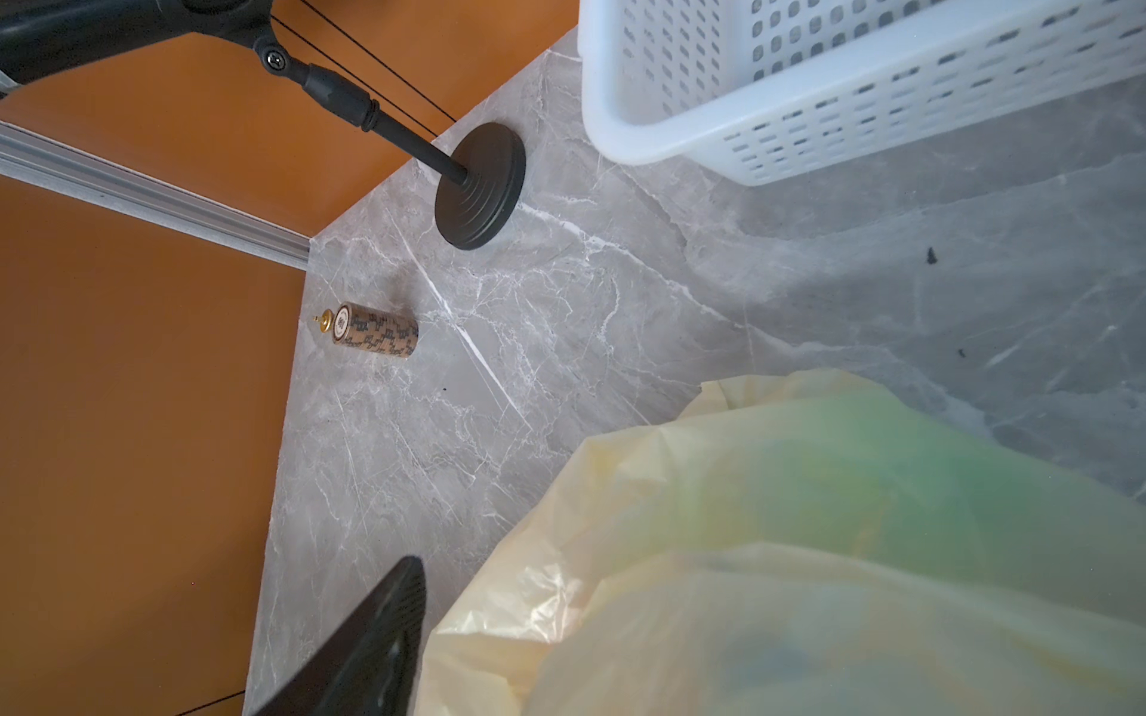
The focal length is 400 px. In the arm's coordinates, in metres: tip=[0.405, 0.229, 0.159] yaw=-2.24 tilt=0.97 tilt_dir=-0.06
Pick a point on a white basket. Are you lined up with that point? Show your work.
White basket: pixel (766, 88)
Where the gripper would land if lowered vertically: (736, 517)
Offset right in the picture ≈ 0.055 m
Offset up in the picture ≈ 0.129 m
Picture right, in the arm's axes = (cos(yaw), sin(yaw)) = (cos(-2.24), sin(-2.24)) = (-0.620, -0.784)
Picture up, in the arm's axes = (-sin(yaw), cos(yaw)) = (0.784, -0.620)
Move = offset right × picture right + offset up × picture up = 0.055 × (-0.620, -0.784) + 0.129 × (0.784, -0.620) = (0.067, -0.123) m
Target = tip + move = (0.405, 0.229) + (0.067, -0.123) = (0.472, 0.106) m
Length of the move = √(0.067² + (-0.123)²) = 0.140 m
Lined up (within 0.02 m)? 0.140 ≥ 0.02, so no
